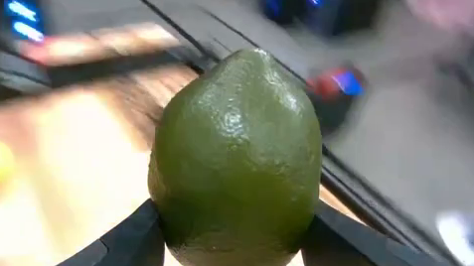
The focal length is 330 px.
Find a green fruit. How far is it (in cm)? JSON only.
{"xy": [236, 163], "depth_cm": 7.4}
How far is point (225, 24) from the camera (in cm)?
298.9
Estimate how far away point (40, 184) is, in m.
0.41
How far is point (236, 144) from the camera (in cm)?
7.4
